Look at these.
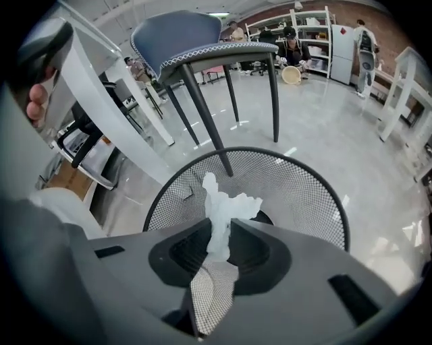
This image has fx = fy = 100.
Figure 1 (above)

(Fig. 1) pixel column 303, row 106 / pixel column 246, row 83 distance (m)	1.18
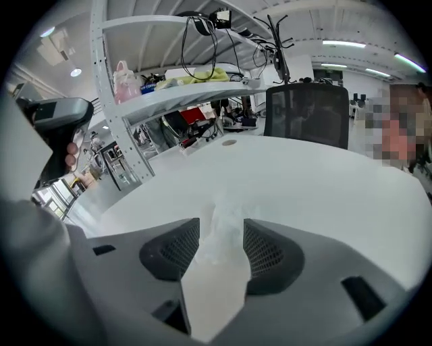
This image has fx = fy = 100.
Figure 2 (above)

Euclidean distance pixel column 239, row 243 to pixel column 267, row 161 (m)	0.19
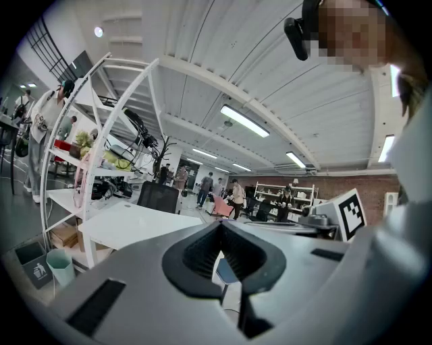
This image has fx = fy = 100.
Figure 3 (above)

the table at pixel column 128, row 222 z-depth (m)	0.50
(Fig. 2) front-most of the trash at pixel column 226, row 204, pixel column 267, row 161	trash at pixel column 226, row 204
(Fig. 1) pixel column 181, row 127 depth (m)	0.92
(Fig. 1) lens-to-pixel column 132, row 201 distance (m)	0.57
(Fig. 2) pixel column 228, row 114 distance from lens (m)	1.09
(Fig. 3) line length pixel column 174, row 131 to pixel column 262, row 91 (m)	3.60
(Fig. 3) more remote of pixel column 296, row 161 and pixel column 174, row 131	pixel column 174, row 131
